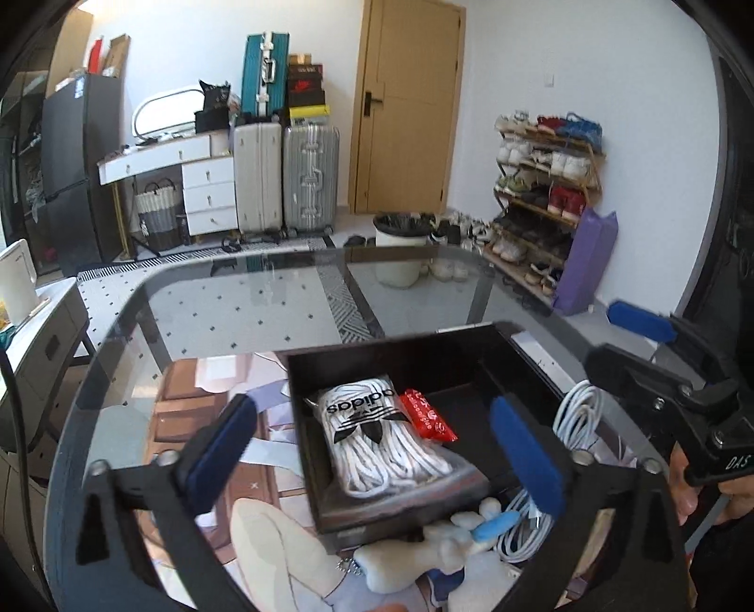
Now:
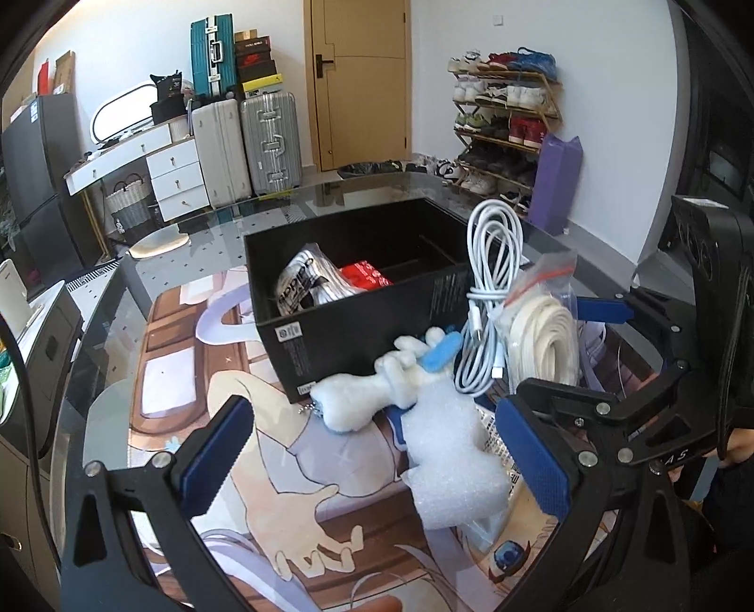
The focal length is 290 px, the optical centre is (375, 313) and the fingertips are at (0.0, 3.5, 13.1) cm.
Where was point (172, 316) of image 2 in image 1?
[186, 401]
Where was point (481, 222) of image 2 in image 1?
[573, 408]
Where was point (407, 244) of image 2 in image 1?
[463, 369]
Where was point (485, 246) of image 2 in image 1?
[571, 427]
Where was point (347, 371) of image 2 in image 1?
[395, 536]
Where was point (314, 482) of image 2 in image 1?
out of view
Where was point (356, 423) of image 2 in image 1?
[398, 588]
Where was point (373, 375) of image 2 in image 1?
[422, 543]
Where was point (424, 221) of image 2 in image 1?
[487, 348]
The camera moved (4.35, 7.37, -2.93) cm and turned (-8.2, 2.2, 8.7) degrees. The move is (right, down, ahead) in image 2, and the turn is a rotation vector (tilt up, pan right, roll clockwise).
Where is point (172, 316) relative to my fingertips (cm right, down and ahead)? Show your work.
Match in image 1: (186, 401)
Lens distortion: too large to triangulate
Depth ≈ 25.2 cm
Right of the camera ≈ -21.4 cm
Down from the camera ≈ 0.4 cm
Offset = (right, down, depth) − fingertips = (-21.4, 0.4, 25.2) − (0.0, 3.5, 13.1) = (-21.4, -3.1, 12.1) cm
Between the fingers? no
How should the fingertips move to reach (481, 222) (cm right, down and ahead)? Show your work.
Match in image 1: (573, 408)
Lens distortion: too large to triangulate
Depth ≈ 16.5 cm
Right of the camera ≈ 6.6 cm
Down from the camera ≈ -5.6 cm
Offset = (right, down, depth) − fingertips = (6.6, -5.6, 16.5) − (0.0, 3.5, 13.1) = (6.6, -9.1, 3.4) cm
Between the fingers? no
